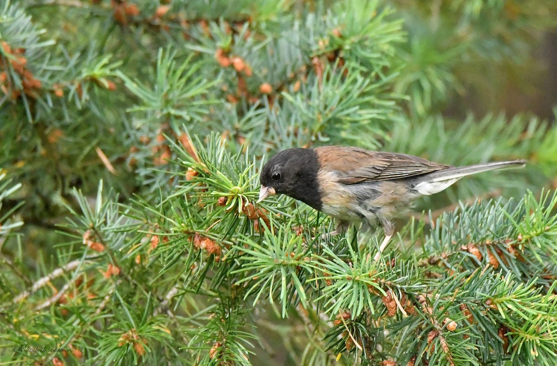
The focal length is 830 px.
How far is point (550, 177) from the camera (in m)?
0.505
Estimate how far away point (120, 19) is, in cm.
43.1
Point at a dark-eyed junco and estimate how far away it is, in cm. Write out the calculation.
Location: (359, 182)
Endpoints: (262, 182), (522, 164)
Apparent span = √((522 - 262)² + (182 - 164)²) = 261 px
True span ≈ 14.3 cm
Depth = focal length × true span / apparent span = 830 × 14.3 / 261 = 45.5 cm
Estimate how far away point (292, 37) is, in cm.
43.1
